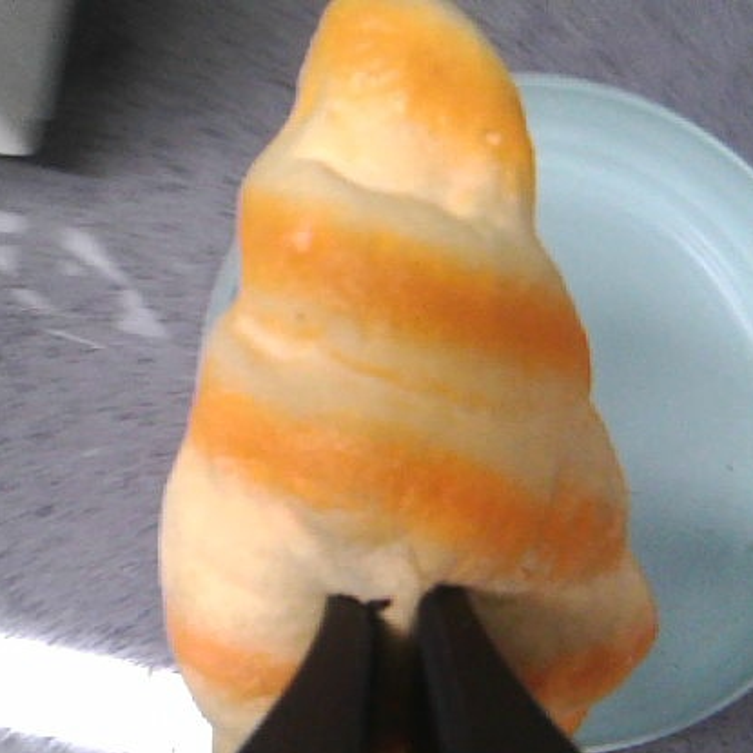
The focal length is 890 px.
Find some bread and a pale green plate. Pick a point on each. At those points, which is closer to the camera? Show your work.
Bread: at (400, 389), depth ~ 10.9 cm
Pale green plate: at (744, 438), depth ~ 29.4 cm
Compare the depths: 10.9 < 29.4
Closer: bread
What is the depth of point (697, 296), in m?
0.298
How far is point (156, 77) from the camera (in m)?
0.296
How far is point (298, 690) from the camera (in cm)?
8.8
